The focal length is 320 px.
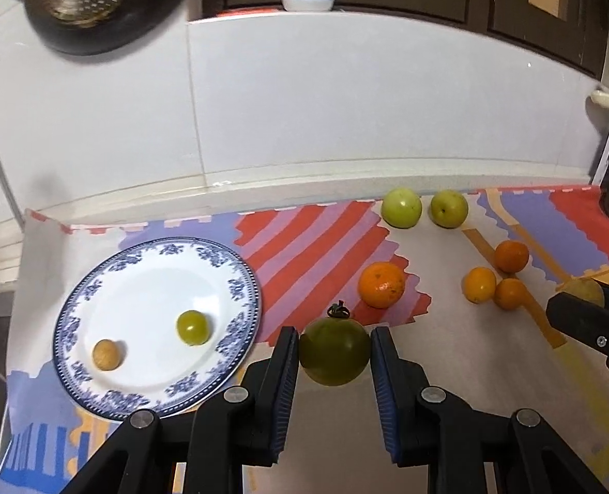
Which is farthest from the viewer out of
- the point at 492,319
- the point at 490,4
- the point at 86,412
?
the point at 490,4

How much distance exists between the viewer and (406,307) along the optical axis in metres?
0.28

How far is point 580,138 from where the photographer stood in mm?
399

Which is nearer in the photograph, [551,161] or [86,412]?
[86,412]

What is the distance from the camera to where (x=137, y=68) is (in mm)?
273

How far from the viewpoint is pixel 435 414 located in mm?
64

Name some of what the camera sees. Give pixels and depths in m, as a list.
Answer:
- dark green tomato (334, 351): 0.109 m
- patterned mat (467, 369): 0.220 m
- small green fruit (192, 327): 0.240 m

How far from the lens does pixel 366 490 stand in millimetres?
155

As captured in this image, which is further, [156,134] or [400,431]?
[156,134]

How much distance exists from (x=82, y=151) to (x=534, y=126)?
64.7 centimetres

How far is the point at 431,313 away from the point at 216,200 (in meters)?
0.27

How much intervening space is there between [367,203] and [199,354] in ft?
0.90

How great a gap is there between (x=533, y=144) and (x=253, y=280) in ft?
1.57

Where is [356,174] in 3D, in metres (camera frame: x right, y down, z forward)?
(0.065, -0.093, 0.395)

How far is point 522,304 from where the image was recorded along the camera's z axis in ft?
0.88

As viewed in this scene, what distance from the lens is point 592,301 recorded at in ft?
0.35

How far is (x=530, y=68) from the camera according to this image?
31.7 cm

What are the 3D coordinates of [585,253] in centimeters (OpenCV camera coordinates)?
(40.5, 0.6, 32.8)
